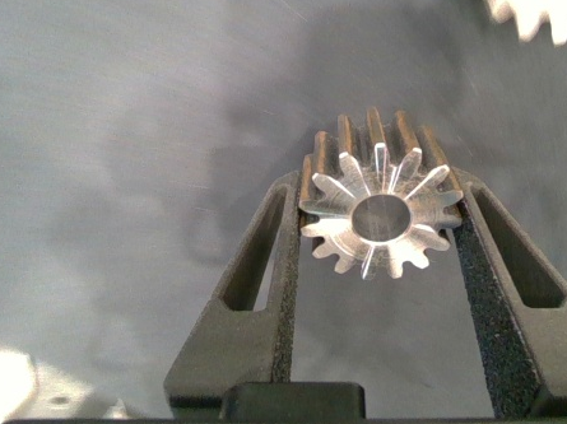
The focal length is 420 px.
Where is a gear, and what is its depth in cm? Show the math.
Position in the image: (382, 210)
Edge pixels: (335, 266), (422, 156)
Apparent span = sqrt((422 - 335)^2 + (266 - 156)^2) = 140 px
True span ≈ 3.7 cm
Distance = focal length * true span / apparent span = 420 * 3.7 / 140 = 11.1 cm
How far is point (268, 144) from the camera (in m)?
0.153
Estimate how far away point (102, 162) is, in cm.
15.7
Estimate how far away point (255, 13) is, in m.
0.133
